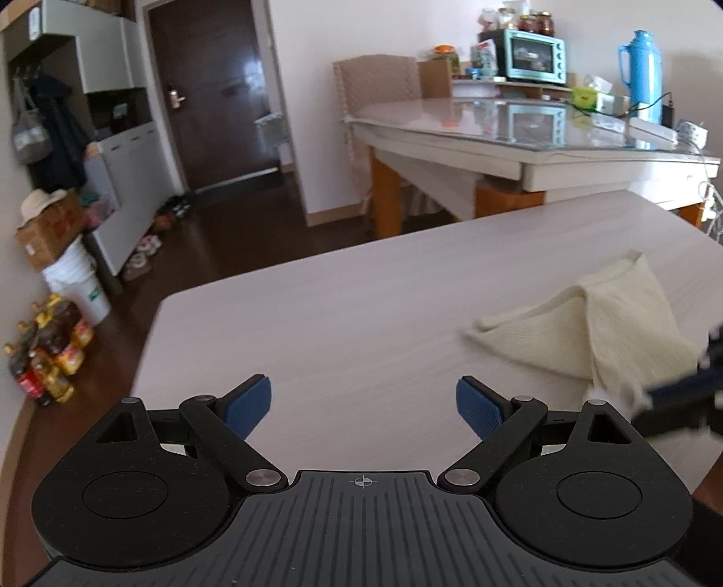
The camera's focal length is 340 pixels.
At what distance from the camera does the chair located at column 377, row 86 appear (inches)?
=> It's 55.5 inches away.
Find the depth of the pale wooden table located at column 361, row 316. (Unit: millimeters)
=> 292 millimeters or so.
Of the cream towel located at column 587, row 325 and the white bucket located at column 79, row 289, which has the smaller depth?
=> Looks like the cream towel.
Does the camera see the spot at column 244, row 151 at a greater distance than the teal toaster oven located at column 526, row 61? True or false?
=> true
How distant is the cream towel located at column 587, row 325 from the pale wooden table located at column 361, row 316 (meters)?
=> Roughly 0.194 meters in a straight line.
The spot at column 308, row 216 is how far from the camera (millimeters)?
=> Close to 1960 millimeters.
